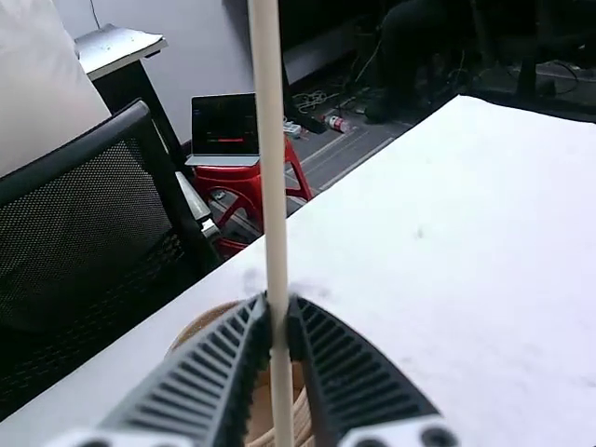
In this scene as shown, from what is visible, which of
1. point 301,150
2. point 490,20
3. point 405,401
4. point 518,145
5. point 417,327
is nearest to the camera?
point 405,401

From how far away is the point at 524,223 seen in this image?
1.551 ft

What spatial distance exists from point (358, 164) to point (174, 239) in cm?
145.9

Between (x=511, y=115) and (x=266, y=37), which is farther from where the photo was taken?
(x=511, y=115)

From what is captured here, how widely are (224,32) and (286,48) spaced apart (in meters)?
0.36

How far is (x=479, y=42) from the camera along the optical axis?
5.521ft

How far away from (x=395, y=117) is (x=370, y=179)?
1846 mm

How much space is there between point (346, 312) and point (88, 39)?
6.519ft

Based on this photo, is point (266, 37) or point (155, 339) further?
point (155, 339)

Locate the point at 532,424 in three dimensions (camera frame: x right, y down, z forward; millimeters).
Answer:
(178, 153, 321)

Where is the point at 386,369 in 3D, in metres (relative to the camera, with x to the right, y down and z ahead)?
(0.020, 0.033, 0.096)

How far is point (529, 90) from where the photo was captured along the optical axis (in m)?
1.93

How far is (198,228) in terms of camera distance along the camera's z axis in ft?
2.55

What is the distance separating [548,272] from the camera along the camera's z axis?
41.7cm

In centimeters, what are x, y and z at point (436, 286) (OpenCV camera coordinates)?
(14.2, 6.4, 43.6)

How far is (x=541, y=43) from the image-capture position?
1.56 m

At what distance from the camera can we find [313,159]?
2.23 metres

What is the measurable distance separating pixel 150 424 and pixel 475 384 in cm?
33.8

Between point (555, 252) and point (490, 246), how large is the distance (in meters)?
0.06

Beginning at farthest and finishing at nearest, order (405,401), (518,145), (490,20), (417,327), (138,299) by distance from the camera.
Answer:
(490,20)
(138,299)
(518,145)
(417,327)
(405,401)

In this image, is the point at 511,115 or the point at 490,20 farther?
the point at 490,20

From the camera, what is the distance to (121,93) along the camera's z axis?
5.541 ft

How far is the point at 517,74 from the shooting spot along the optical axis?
2.00 meters
